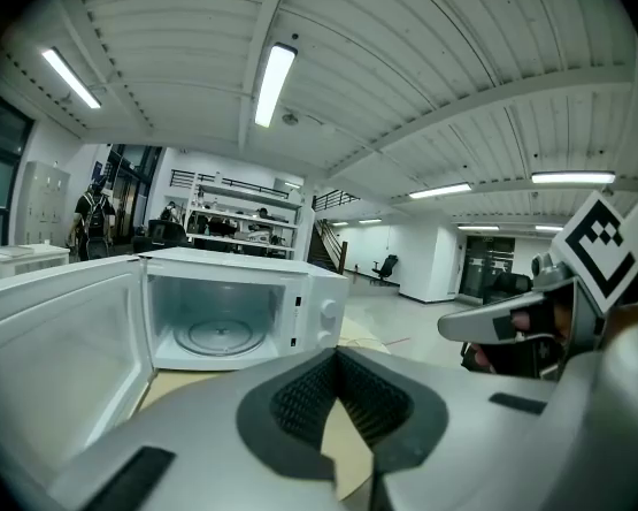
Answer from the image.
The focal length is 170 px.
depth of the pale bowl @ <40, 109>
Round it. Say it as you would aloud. not found
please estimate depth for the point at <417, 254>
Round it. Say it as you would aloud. sixteen feet
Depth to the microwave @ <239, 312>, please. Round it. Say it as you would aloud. two feet
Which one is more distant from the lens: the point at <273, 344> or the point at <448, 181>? the point at <448, 181>
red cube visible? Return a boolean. false
